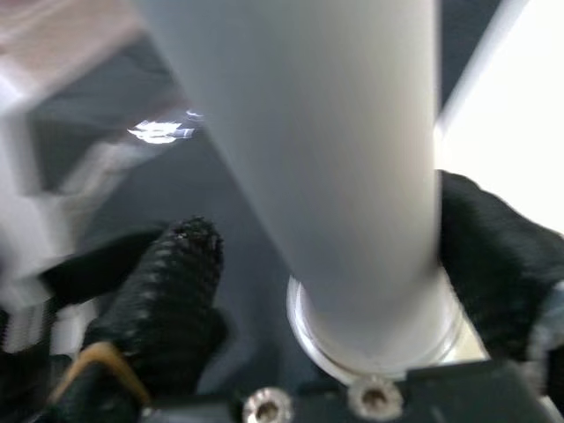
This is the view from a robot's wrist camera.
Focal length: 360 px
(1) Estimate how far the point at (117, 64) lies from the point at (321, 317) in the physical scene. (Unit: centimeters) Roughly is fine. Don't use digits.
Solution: thirty-four centimetres
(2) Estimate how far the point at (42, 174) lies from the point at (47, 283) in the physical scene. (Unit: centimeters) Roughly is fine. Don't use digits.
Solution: sixteen centimetres
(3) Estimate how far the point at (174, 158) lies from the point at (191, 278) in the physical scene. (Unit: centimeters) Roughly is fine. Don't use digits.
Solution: seventeen centimetres
